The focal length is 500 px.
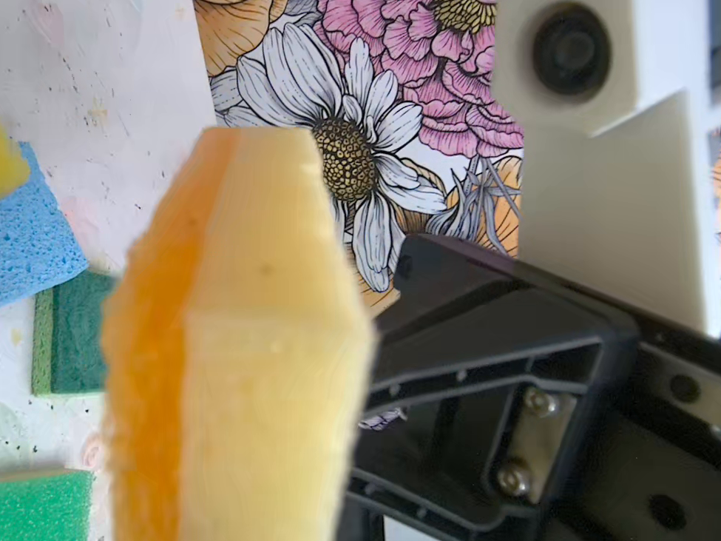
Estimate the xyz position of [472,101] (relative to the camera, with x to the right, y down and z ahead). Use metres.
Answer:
(0.120, -0.184, 0.639)

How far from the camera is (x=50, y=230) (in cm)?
23.3

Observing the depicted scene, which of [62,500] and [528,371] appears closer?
[528,371]

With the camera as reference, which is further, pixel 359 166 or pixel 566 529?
pixel 359 166

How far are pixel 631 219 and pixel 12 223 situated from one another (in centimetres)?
23.6

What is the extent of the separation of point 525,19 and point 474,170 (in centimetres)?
53.5

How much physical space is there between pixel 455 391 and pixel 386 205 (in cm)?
56.3

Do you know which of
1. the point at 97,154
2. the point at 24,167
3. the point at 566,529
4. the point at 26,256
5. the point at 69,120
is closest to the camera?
the point at 566,529

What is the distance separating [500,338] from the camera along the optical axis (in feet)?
0.417

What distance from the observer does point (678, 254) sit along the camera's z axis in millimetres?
141

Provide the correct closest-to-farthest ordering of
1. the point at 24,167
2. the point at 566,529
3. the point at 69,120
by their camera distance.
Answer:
the point at 566,529 → the point at 24,167 → the point at 69,120

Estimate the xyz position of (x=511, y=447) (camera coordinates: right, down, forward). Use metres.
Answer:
(0.035, 0.042, 0.143)

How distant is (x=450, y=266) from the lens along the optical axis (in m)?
0.161

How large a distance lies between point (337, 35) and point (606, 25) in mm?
560

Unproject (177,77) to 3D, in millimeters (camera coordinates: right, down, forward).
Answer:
(-185, -186, 476)

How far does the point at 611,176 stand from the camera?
0.144 meters

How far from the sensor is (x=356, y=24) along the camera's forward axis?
2.047 ft

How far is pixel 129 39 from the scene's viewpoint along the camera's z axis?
0.390m

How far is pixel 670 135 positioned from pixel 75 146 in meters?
0.311

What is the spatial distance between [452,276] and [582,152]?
0.042 metres

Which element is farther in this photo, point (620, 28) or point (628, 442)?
point (628, 442)

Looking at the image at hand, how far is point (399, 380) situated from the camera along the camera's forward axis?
119mm

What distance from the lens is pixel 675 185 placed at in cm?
13.5
